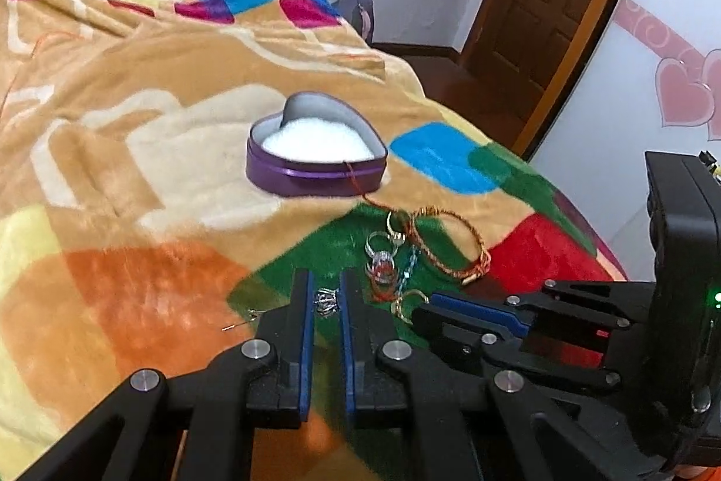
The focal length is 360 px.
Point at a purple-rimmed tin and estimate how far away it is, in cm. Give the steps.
Pixel: (283, 177)
Edge pixels: (247, 144), (384, 144)
Apparent size = 384 - 247 = 137 px
Physical size: about 10.2 cm
Distance from the camera = focal length * physical size / apparent size = 360 * 10.2 / 137 = 26.8 cm
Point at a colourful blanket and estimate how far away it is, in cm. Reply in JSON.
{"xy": [97, 237], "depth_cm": 16.1}
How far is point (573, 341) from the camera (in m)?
0.140
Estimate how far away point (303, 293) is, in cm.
10.6
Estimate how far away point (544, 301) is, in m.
0.156
